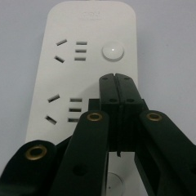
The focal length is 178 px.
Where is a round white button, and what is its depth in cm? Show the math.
Location: (112, 51)
Opposite edges: (101, 51), (123, 51)
Apparent size = 123 - 101 = 22 px
Actual size ≈ 1.5 cm
Depth = focal length * actual size / apparent size = 178 * 1.5 / 22 = 12.1 cm
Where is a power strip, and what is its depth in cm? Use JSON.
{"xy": [64, 73], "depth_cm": 12.2}
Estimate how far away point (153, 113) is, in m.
0.08
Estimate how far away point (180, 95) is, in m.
0.15
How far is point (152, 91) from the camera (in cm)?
14.8
